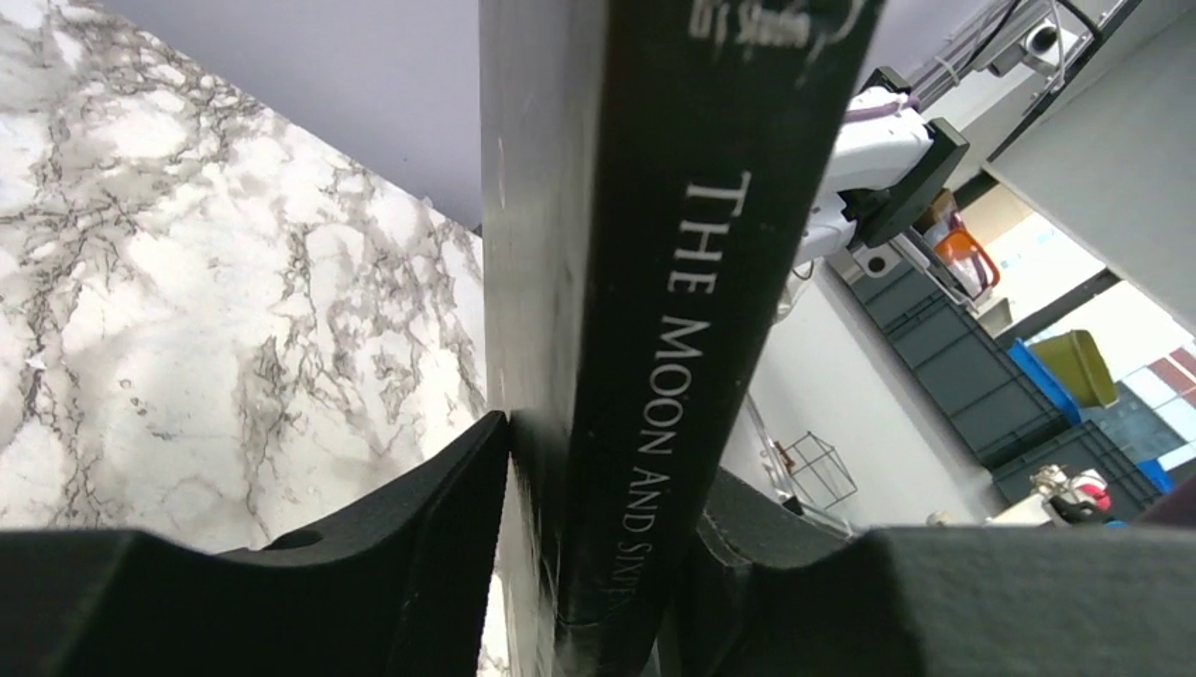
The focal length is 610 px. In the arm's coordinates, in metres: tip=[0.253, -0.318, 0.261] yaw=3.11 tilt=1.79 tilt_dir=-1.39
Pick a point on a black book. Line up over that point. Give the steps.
Black book: pixel (666, 102)
Going straight down, the gripper lands: below the picture
Error right in the picture ≈ -0.050 m
Error up in the picture ≈ -0.065 m, ignoring height (the point only appears above the landing spot because of the viewpoint)
Picture right, in the arm's axes = (cos(yaw), sin(yaw)) = (cos(3.11), sin(3.11)) = (-1.000, 0.032)
Picture up, in the arm's axes = (-sin(yaw), cos(yaw)) = (-0.032, -1.000)
Move = error right × picture right + error up × picture up = -0.050 × (-1.000, 0.032) + (-0.065) × (-0.032, -1.000) = (0.052, 0.063) m
Target = tip + move = (0.253, -0.318) + (0.052, 0.063) = (0.305, -0.255) m
Length of the move = √(0.052² + 0.063²) = 0.082 m
Lined up before moving (within 0.02 m)? 0.082 ≥ 0.02, so no
